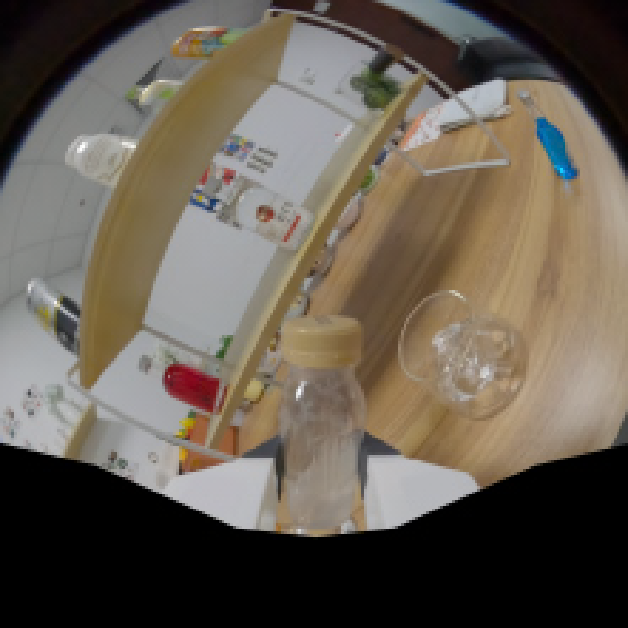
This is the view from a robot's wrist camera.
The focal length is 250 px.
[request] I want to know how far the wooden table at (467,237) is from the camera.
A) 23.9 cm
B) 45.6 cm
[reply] A
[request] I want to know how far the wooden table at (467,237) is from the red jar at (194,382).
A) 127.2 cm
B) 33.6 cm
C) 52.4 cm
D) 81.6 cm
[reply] B
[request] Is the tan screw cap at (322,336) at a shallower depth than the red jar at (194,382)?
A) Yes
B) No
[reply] A
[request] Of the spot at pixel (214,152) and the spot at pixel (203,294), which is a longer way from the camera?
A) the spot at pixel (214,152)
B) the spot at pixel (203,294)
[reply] B
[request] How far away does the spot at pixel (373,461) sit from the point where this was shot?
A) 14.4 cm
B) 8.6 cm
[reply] B
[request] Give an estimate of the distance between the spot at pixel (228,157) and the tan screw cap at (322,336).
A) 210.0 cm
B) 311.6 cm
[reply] A
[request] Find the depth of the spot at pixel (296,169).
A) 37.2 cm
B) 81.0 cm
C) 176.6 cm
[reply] C
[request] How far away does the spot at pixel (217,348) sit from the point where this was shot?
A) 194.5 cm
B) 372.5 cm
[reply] A
